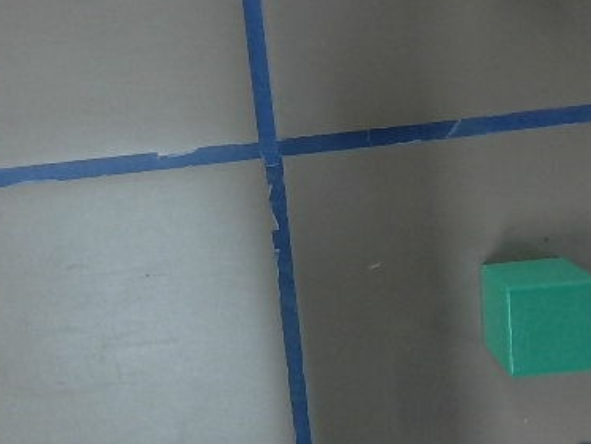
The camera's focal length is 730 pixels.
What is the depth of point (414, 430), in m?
0.443
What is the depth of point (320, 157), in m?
0.415
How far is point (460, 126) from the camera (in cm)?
41.3
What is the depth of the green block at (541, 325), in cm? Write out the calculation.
Real span ≈ 6.2 cm
Edges: (539, 260), (544, 373)
Apparent span = √((544 − 539)² + (373 − 260)²) = 113 px
Depth = focal length × real span / apparent span = 730 × 6.2 / 113 = 40.1 cm
